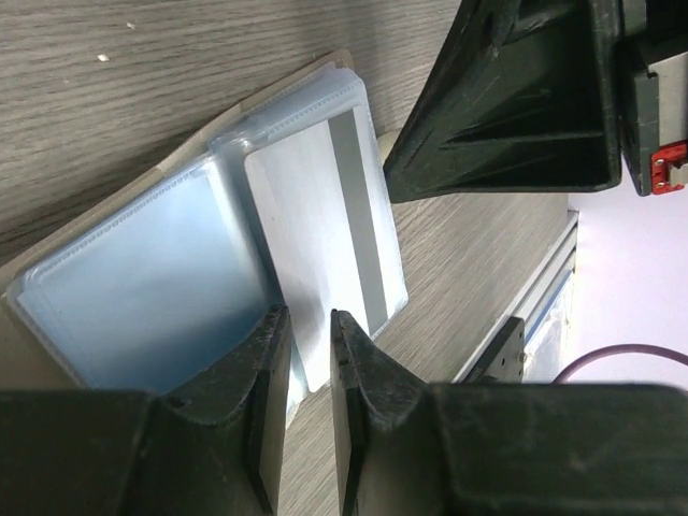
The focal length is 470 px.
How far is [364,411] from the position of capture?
0.214 feet

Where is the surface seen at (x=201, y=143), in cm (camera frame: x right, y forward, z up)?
(-4.1, 13.2, 3.3)

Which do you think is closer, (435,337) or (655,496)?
(655,496)

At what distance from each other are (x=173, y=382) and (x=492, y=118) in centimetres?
12.0

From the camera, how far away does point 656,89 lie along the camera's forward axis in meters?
0.109

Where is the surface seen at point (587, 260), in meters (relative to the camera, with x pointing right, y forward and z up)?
(0.287, 0.564, -0.003)

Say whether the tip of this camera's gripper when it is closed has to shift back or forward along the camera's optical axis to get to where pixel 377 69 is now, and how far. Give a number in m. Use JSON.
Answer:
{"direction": "forward", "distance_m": 0.048}

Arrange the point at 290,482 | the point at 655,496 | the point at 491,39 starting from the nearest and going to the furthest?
the point at 655,496, the point at 491,39, the point at 290,482

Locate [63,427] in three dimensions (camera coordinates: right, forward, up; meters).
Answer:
(-0.020, 0.031, -0.012)

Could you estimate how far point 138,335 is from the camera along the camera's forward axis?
0.353 feet

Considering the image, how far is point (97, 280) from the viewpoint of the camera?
0.324ft

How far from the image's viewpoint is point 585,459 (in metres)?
0.032

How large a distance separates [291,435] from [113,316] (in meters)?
0.110

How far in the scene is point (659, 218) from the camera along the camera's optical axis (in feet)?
1.639

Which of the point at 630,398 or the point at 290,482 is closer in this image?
the point at 630,398

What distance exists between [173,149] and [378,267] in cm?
8.3

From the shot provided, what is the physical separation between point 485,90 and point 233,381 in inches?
4.13

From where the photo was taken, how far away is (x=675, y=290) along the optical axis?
1.710ft

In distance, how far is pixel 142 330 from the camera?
4.27 inches

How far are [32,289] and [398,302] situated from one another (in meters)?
0.130

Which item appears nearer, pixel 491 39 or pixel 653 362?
pixel 491 39

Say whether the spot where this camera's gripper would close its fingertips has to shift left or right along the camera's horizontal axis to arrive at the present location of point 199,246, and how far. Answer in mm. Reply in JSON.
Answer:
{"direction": "left", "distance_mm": 26}

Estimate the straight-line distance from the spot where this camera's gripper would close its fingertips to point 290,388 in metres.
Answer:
0.025

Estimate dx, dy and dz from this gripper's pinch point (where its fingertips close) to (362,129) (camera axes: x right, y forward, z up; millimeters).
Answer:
(18, 6, 61)

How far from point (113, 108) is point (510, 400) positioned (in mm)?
114

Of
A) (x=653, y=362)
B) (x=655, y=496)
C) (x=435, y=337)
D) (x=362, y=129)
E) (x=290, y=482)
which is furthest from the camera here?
(x=653, y=362)

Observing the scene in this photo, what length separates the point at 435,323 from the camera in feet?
0.928
